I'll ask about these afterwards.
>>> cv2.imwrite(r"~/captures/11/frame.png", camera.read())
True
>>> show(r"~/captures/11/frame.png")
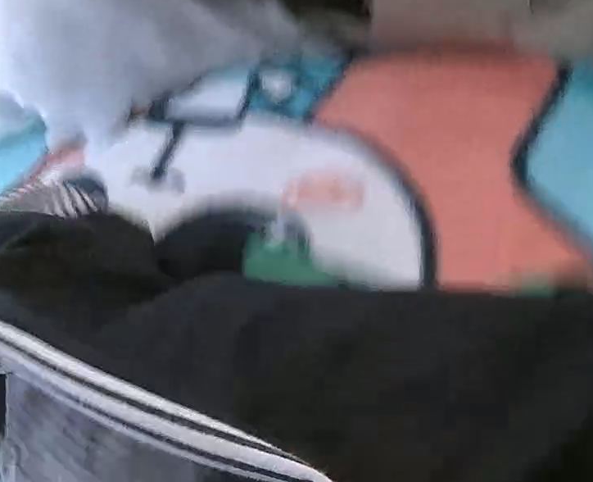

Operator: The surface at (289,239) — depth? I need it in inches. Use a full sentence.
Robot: Looking through the camera, the surface at (289,239) is about 9.5 inches away.
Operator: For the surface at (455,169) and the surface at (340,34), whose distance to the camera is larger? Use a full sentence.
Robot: Looking at the surface at (455,169) and the surface at (340,34), the one further back is the surface at (340,34).
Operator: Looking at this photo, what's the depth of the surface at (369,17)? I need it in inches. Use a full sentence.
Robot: Measured from the camera, the surface at (369,17) is 10.9 inches away.
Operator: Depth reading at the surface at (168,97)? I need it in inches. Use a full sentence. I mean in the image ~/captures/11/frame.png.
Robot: The estimated depth of the surface at (168,97) from the camera is 14.9 inches.
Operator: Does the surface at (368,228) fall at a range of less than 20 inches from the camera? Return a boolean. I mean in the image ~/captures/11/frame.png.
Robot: True
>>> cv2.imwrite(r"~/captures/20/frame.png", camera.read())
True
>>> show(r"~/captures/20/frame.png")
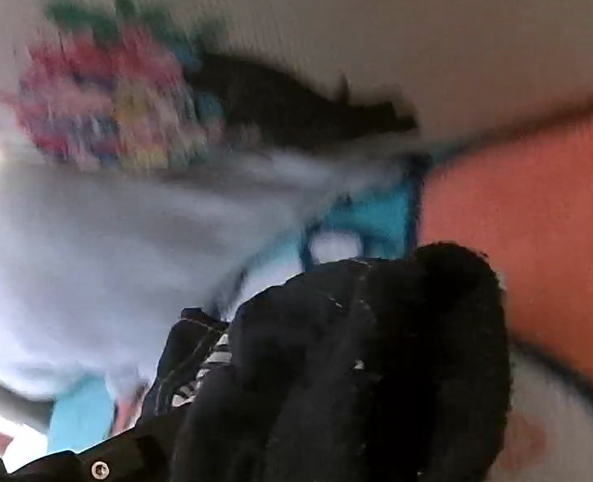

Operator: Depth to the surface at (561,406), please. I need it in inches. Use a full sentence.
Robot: The camera sees the surface at (561,406) at a depth of 5.4 inches.
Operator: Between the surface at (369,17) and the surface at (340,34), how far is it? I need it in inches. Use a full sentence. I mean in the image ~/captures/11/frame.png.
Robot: The straight-line distance between the surface at (340,34) and the surface at (369,17) is 1.7 inches.
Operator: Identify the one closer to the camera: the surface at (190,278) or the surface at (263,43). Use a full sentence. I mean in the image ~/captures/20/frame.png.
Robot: Of the surface at (190,278) and the surface at (263,43), the shallower in depth is the surface at (263,43).
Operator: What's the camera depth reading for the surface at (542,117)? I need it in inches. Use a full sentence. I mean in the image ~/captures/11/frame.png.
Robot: The distance between the lens and the surface at (542,117) is 9.5 inches.
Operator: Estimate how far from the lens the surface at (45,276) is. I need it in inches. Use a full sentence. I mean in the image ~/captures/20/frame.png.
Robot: Relative to the camera, the surface at (45,276) sits at a depth of 10.9 inches.
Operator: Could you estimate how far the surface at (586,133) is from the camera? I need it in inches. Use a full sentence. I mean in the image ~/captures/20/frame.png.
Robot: The surface at (586,133) sits 6.8 inches from the camera.
